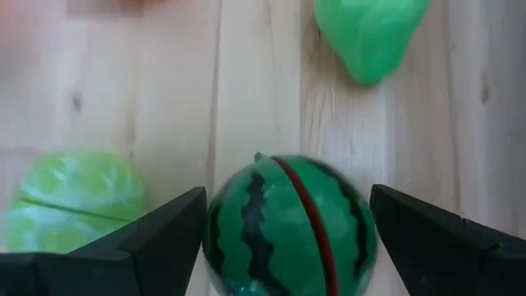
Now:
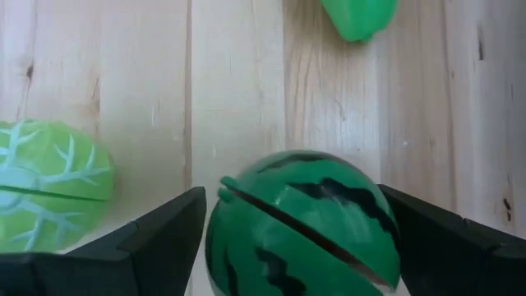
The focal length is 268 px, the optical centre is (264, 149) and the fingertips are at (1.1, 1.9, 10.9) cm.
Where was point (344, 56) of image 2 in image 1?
[356, 96]
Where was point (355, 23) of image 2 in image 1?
[365, 70]
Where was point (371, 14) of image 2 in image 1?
[380, 61]
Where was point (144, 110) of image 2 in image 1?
[174, 140]
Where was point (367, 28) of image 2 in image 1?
[376, 73]
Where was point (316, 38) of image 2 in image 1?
[330, 81]
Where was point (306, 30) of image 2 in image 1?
[321, 74]
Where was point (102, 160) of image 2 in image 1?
[137, 186]
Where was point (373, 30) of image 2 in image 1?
[381, 74]
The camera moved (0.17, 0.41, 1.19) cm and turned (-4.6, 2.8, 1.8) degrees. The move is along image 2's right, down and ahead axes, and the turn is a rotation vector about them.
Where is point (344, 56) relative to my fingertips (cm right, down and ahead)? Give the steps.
Match in image 1: (356, 96)
Lens distortion: small
With the camera's turn undone = (356, 96) rotated by (4.6, -2.8, -1.8) degrees = (341, 72)
Parallax in y = 72 - 56 = 16 px
Pixels from centre = 72 - 149 = -77 px
Depth = (focal length * move down - pixels from centre * move ahead) / parallax = (268 * 0.41 - (-77) * 1.19) / 16 = (109.88 - (-91.63)) / 16 = 201.51 / 16 = 12.6 cm
Right of the camera = (x - centre x) * depth / focal length = (344 - 264) * 12.6 / 268 = 3.8 cm
Down from the camera = (y - centre y) * depth / focal length = (56 - 149) * 12.6 / 268 = -4.4 cm
From the fingertips = (right, down, depth) - fingertips = (3.8, -4.4, 12.6) - (1.1, 1.9, 10.9) = (2.7, -6.3, 1.7) cm
Between the fingers? no
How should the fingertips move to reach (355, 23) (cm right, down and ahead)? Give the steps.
Match in image 1: (365, 70)
Lens distortion: small
With the camera's turn undone = (365, 70) rotated by (4.6, -2.8, -1.8) degrees = (350, 45)
Parallax in y = 45 - 23 = 22 px
Pixels from centre = 45 - 149 = -104 px
Depth = (focal length * move down - pixels from centre * move ahead) / parallax = (268 * 0.41 - (-104) * 1.19) / 22 = (109.88 - (-123.76)) / 22 = 233.64 / 22 = 10.6 cm
Right of the camera = (x - centre x) * depth / focal length = (355 - 264) * 10.6 / 268 = 3.6 cm
Down from the camera = (y - centre y) * depth / focal length = (23 - 149) * 10.6 / 268 = -5.0 cm
From the fingertips = (right, down, depth) - fingertips = (3.6, -5.0, 10.6) - (1.1, 1.9, 10.9) = (2.5, -6.9, -0.3) cm
Between the fingers? no
